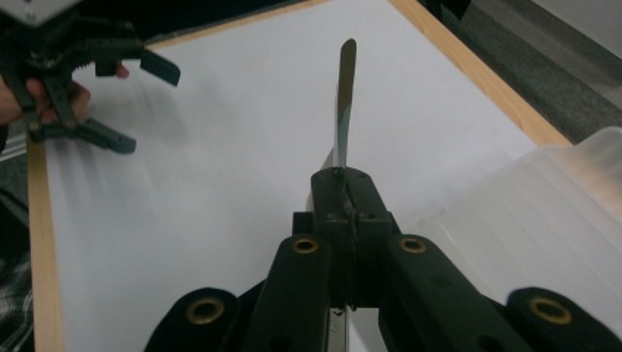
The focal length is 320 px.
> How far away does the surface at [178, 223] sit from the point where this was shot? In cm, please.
Its depth is about 30.9 centimeters.
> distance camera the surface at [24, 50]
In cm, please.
About 24.3 centimeters from the camera.
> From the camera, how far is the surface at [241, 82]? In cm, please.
Maybe 40.1 centimeters.
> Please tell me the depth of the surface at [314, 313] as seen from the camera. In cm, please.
Its depth is about 5.4 centimeters.
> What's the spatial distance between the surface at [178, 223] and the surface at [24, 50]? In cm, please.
That's roughly 18.2 centimeters.
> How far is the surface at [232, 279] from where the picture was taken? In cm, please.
It's about 28.4 centimeters away.
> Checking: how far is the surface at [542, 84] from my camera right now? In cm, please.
Its depth is about 124.5 centimeters.
